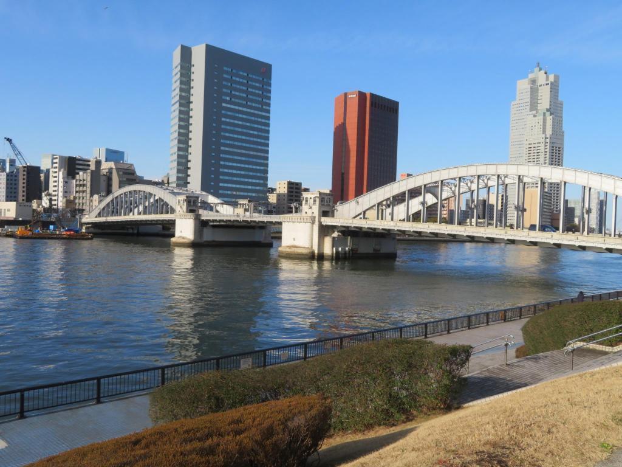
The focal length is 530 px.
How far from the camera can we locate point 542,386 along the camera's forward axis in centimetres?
1573

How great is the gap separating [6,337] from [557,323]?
28.5 metres

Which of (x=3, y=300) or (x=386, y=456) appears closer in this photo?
(x=386, y=456)

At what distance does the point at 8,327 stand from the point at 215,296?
18358mm

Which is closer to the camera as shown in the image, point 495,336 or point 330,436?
point 330,436

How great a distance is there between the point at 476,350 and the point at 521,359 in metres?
2.96

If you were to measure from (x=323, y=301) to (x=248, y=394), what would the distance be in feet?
111

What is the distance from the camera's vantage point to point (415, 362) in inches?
600

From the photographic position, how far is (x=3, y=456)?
12312mm

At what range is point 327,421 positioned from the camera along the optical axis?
1098 cm

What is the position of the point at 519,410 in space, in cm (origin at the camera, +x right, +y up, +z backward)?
(483, -409, -1231)

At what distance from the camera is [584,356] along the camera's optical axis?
2067 cm

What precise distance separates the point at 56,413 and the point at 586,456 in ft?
44.3

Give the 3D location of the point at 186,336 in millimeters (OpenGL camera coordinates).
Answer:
(-7339, -6083, -31406)

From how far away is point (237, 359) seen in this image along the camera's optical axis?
71.3 feet

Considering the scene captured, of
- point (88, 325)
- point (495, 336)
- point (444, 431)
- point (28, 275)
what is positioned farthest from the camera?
point (28, 275)

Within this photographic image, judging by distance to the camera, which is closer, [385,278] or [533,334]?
[533,334]

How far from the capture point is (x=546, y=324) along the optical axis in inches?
883

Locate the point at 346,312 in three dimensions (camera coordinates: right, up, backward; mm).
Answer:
(2768, -6128, -41406)

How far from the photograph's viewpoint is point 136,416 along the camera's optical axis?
15039mm

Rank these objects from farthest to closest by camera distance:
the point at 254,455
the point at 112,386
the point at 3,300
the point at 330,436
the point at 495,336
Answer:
the point at 3,300, the point at 495,336, the point at 112,386, the point at 330,436, the point at 254,455

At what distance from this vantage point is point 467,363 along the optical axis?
61.8 ft

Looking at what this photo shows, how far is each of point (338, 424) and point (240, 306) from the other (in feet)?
97.3
